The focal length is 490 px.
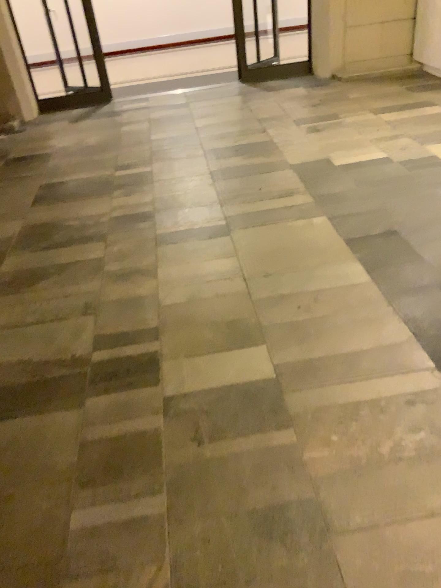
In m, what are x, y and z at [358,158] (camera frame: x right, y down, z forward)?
(1.04, -0.97, 3.69)

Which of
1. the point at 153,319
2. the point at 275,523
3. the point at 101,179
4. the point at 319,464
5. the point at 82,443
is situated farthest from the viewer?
the point at 101,179

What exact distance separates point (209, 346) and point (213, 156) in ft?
7.74

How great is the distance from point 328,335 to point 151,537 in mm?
1074

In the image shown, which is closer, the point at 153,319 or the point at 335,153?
the point at 153,319

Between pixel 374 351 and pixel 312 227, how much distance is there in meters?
1.10

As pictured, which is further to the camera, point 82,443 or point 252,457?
point 82,443

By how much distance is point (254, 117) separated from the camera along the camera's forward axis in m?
4.88

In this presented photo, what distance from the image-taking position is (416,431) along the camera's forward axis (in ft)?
5.39

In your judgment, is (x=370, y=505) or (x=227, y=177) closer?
(x=370, y=505)

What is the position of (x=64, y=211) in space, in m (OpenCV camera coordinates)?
(-1.10, -0.54, 3.47)

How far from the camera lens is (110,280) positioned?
2.65 m

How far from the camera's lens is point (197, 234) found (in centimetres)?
297

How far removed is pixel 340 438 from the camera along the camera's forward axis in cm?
165

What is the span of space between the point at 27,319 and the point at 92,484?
3.61 ft

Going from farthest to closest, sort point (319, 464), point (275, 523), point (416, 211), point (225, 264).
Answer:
point (416, 211)
point (225, 264)
point (319, 464)
point (275, 523)

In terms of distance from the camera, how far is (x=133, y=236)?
9.95 ft

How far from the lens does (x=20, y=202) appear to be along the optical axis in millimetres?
3719

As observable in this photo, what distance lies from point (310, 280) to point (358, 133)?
2240mm

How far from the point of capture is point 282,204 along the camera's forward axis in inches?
126

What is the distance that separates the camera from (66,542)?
1.45 metres

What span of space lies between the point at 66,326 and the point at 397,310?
1.53 metres

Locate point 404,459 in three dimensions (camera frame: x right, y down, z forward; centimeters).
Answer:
(59, 54, 156)
